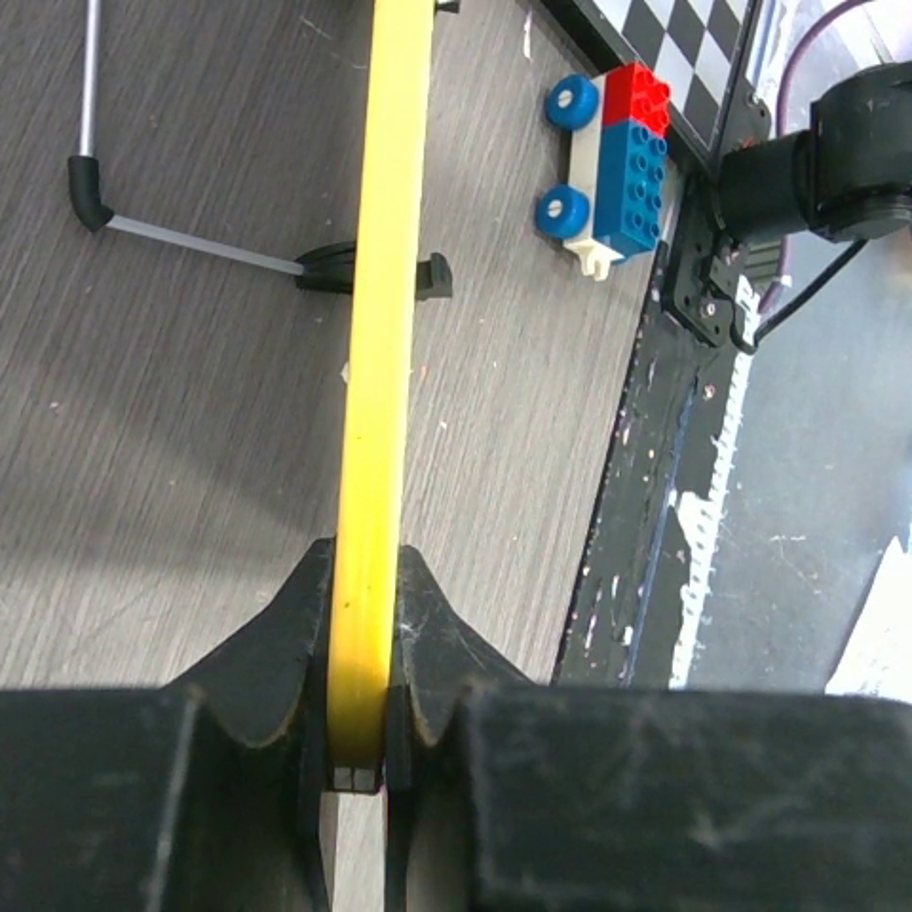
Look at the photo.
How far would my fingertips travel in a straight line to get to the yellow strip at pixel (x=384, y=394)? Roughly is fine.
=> The gap is 6 centimetres.
